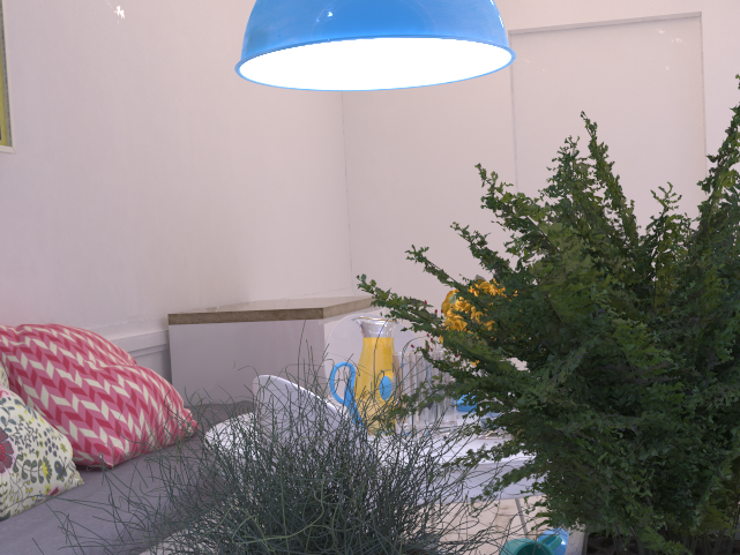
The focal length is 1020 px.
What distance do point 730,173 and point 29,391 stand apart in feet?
8.04

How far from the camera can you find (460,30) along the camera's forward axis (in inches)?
73.7

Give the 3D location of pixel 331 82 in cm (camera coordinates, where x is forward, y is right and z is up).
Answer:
(235, -9, 44)

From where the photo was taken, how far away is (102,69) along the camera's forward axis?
384cm

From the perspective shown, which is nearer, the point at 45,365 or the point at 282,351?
the point at 45,365

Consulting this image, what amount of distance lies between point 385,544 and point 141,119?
3474 mm

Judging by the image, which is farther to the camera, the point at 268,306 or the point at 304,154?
the point at 304,154

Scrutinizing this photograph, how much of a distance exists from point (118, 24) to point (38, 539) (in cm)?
241

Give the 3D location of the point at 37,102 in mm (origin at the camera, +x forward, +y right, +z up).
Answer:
(3409, -1085, 572)

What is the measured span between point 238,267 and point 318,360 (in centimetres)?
119

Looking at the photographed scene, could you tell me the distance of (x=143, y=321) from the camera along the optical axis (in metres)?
4.04

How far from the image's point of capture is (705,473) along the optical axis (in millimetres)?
721

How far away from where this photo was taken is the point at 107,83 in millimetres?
3877

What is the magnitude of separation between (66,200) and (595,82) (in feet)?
13.9

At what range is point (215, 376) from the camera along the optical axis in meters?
4.12

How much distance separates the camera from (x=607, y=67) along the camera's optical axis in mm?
6752

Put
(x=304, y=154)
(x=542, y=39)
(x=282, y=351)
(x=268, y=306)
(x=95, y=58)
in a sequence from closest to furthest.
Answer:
(x=95, y=58), (x=282, y=351), (x=268, y=306), (x=304, y=154), (x=542, y=39)

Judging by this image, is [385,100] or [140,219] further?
[385,100]

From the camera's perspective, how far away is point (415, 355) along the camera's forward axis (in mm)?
2262

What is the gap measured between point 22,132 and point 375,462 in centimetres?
270

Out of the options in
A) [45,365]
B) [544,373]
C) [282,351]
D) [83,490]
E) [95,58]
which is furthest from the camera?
[282,351]

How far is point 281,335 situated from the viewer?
4049 millimetres

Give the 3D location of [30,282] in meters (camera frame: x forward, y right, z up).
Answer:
(3.31, -1.08, -0.02)
